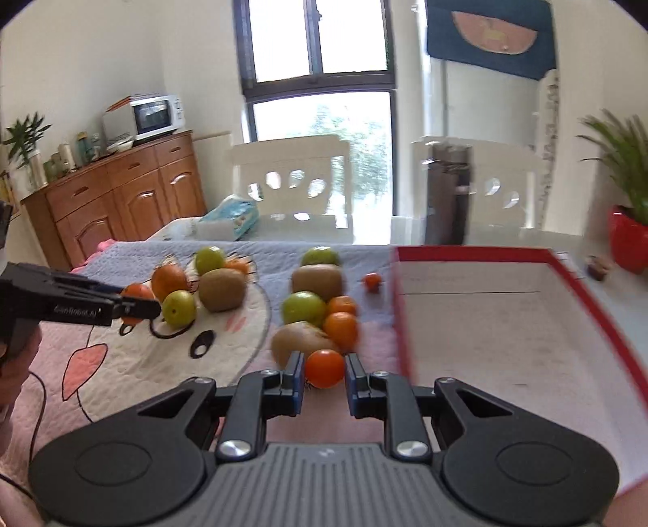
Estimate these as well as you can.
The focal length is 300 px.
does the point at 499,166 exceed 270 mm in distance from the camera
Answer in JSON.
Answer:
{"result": true}
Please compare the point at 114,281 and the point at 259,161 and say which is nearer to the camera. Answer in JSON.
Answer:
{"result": "point at 114,281"}
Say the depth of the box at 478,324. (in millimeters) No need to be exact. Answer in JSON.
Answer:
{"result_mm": 309}
